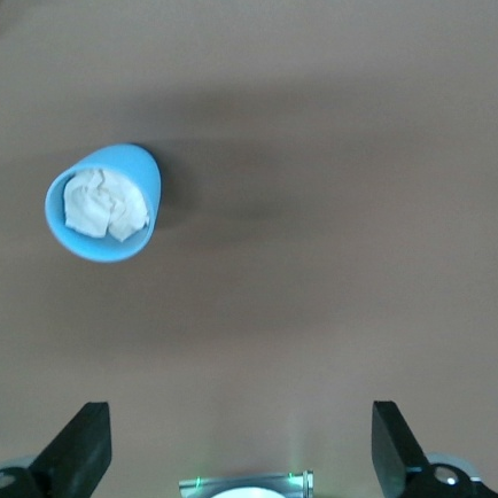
to point at the light-blue cup how must the gripper move in left right and up down
Give it in centimetres. -> 10.4 to the left and 11.2 up
How far is the light-blue cup beyond where the jaws currently end, along the gripper axis, in centimetres? Number only. -> 20.8
